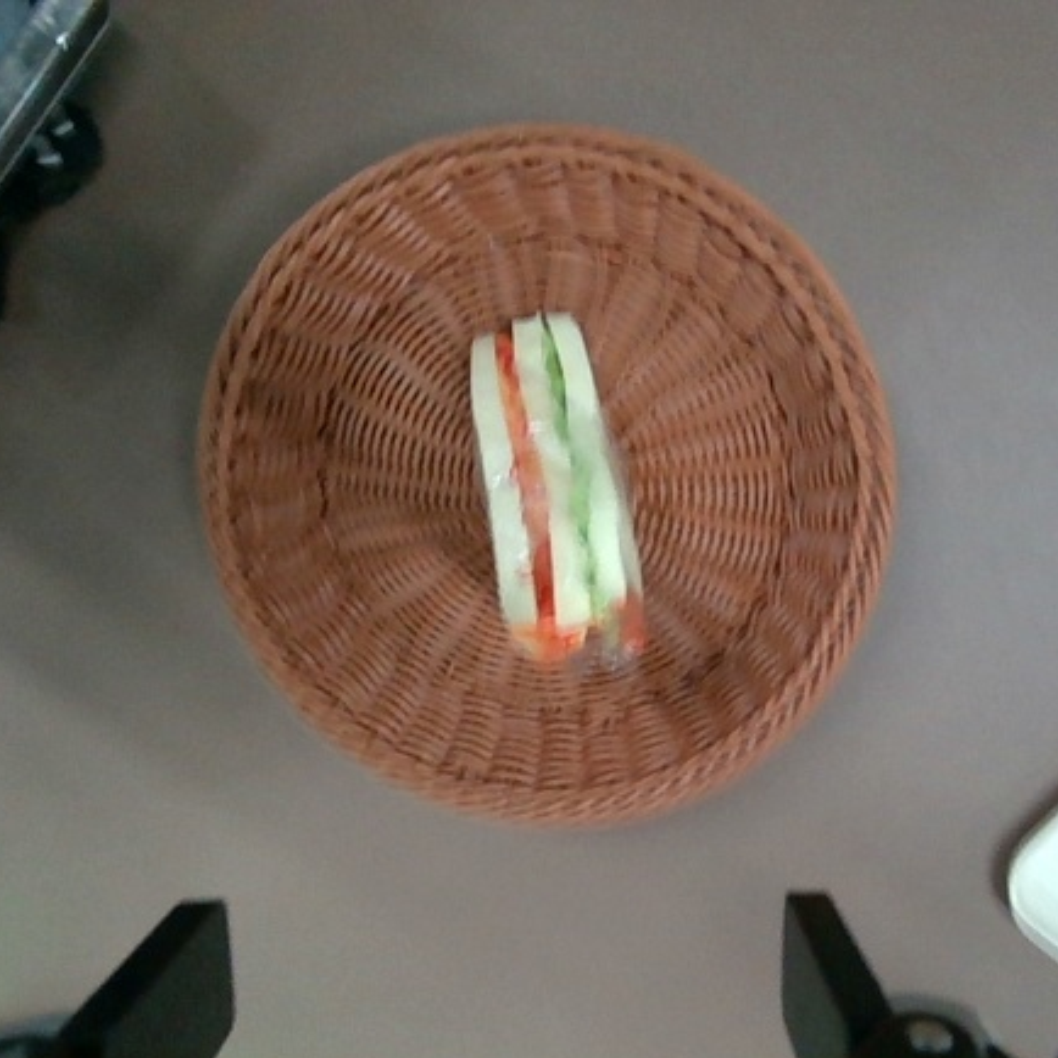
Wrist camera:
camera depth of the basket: 419 millimetres
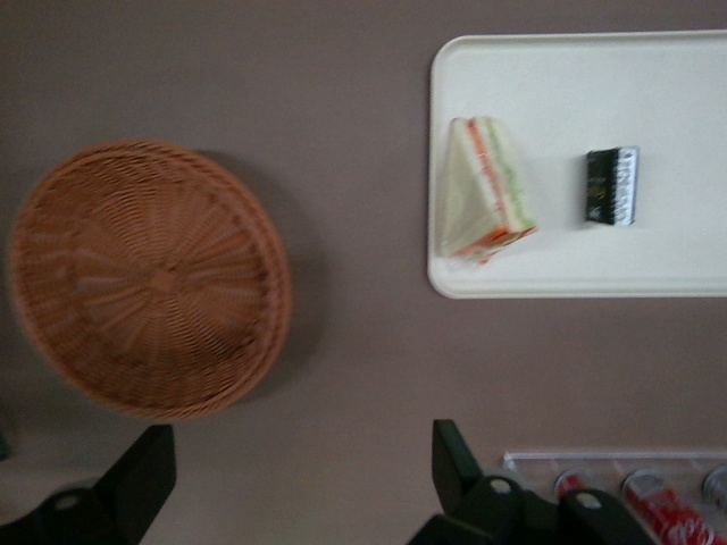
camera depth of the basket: 489 millimetres
